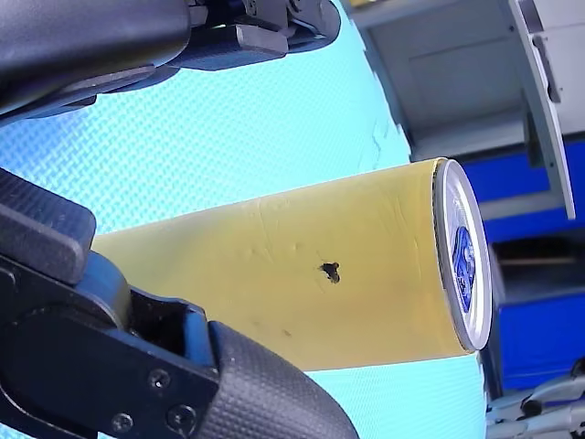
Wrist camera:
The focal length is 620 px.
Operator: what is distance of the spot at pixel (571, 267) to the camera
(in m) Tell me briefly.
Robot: 2.60 m from the camera.
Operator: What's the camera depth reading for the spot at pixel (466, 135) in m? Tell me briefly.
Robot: Estimated at 2.33 m.
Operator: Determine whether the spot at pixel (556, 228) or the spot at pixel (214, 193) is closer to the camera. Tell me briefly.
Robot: That would be the spot at pixel (214, 193).
